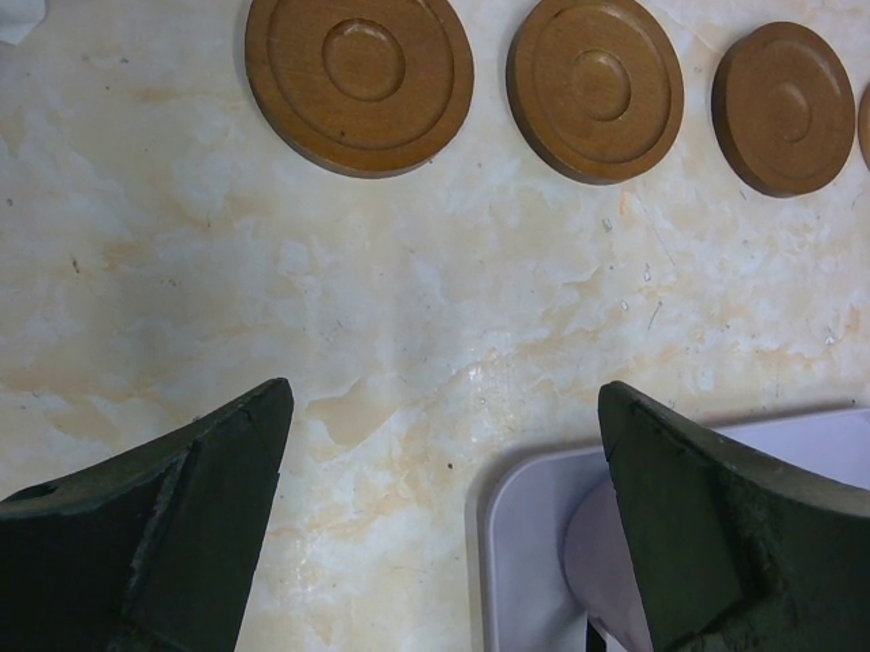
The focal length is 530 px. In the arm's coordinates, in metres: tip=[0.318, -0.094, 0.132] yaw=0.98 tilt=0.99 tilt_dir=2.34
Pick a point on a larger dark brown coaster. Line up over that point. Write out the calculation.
Larger dark brown coaster: at (363, 82)
Where the gripper would land: (377, 385)
Offset right in the image: about -0.011 m
Offset up in the image: about 0.146 m
Image right, in the arm's axes = (cos(yaw), sin(yaw)) = (cos(0.98), sin(0.98)) = (0.557, 0.830)
Image up, in the arm's axes = (-sin(yaw), cos(yaw)) = (-0.830, 0.557)
Move = offset right * image right + offset up * image up = -0.011 * (0.557, 0.830) + 0.146 * (-0.830, 0.557) = (-0.127, 0.072) m
Target = tip + move = (0.318, -0.094) + (-0.127, 0.072) = (0.191, -0.022) m
Length of the move = sqrt((-0.127)^2 + 0.072^2) = 0.146 m
Already lined up (within 0.02 m)? 0.146 >= 0.02, so no
